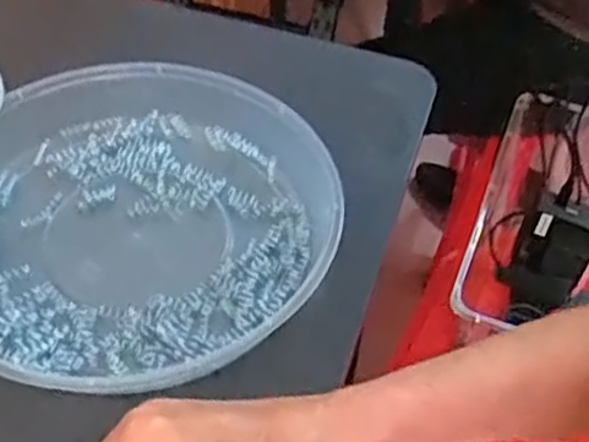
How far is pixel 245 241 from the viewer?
1.593ft

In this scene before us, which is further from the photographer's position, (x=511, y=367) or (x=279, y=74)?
(x=279, y=74)

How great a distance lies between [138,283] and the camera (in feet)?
1.521

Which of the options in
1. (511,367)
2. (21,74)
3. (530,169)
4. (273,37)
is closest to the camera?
(511,367)

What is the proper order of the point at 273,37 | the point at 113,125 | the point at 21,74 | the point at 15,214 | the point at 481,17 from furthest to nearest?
1. the point at 481,17
2. the point at 21,74
3. the point at 273,37
4. the point at 113,125
5. the point at 15,214

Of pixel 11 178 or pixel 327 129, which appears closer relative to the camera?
pixel 11 178

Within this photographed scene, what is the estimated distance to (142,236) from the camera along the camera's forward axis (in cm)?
49.0

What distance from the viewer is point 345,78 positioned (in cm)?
65.0

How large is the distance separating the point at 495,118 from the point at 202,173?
65.7cm

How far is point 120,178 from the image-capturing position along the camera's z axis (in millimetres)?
514

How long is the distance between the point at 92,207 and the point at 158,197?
0.040 meters

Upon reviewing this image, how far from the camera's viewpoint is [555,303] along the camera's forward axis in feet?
2.611

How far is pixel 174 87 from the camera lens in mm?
541

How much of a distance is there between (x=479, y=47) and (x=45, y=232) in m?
0.671

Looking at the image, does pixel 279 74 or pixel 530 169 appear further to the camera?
pixel 530 169

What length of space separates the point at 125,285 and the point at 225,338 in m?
0.070

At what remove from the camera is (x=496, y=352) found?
355 mm

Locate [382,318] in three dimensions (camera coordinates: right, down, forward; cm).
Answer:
(16.1, 17.9, 147.3)

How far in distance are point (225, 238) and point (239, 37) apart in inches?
8.95

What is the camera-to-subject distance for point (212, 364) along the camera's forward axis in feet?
1.372

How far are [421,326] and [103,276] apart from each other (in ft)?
1.786

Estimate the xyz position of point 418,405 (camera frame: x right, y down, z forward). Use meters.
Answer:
(0.052, 0.077, 0.335)

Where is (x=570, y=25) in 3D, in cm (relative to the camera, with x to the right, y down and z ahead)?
(32.3, -23.0, 92.7)
